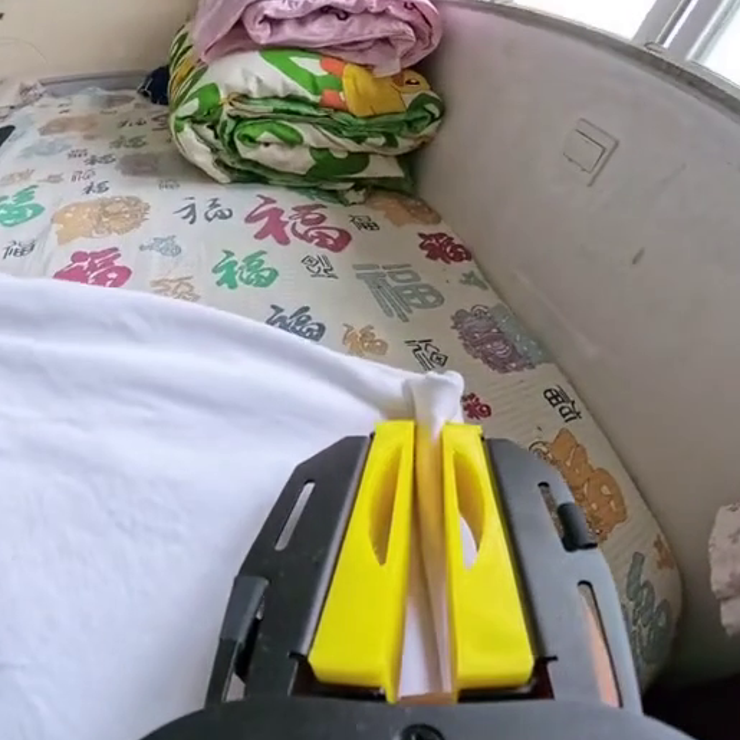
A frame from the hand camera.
Need to know if pixel (507,601) is further from the camera than pixel (589,174). no
Pixel (595,177) further away than pixel (710,165)? yes
What is the distance between the camera and pixel (423,142) in centimeters? approx. 120.1 cm
dist pixel (589,174) to pixel (595,177) in centimeters? approx. 1.8 cm
how far apart pixel (648,151) and pixel (710,165)
(in centimeters) approx. 13.2 cm
What is the distance between pixel (423,142) and pixel (405,224), measured point to point in centimeters? approx. 34.2 cm
Please tell me the depth of pixel (648,151) as seen from the camera. (in centimeters) approx. 62.6 cm
How far away does pixel (405,224) sit from the point where this was shot in centimeters? approx. 110.6 cm
